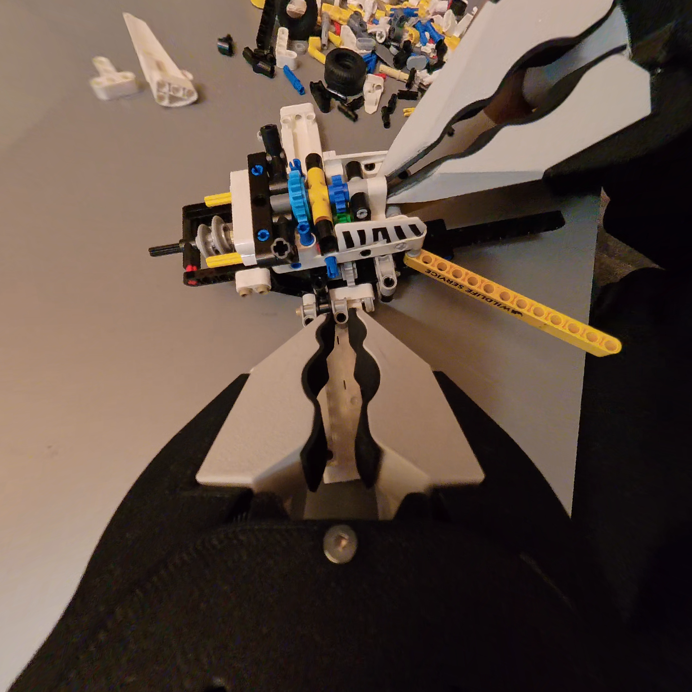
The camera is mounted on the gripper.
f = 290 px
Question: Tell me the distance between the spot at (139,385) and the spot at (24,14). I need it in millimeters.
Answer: 268 mm.

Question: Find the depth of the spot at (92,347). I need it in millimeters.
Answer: 141 mm.

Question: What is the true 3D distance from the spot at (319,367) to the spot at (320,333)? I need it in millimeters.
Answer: 20 mm.

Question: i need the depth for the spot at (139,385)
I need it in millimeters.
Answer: 140 mm.

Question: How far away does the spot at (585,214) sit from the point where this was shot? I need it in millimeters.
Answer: 225 mm.

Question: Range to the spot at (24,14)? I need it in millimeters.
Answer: 191 mm.

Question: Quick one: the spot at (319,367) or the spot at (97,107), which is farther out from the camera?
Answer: The spot at (97,107).

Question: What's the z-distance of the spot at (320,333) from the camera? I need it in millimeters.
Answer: 118 mm.

